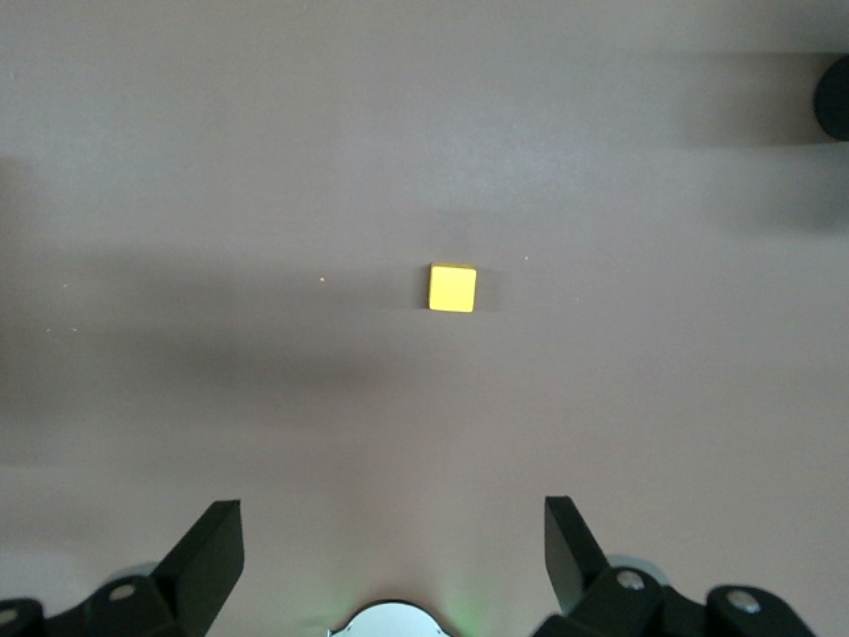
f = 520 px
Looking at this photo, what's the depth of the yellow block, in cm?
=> The yellow block lies at roughly 58.1 centimeters from the camera.
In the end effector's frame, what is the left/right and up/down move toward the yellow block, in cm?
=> Centering the claw on the yellow block means moving it 4.4 centimeters right and 5.4 centimeters up.
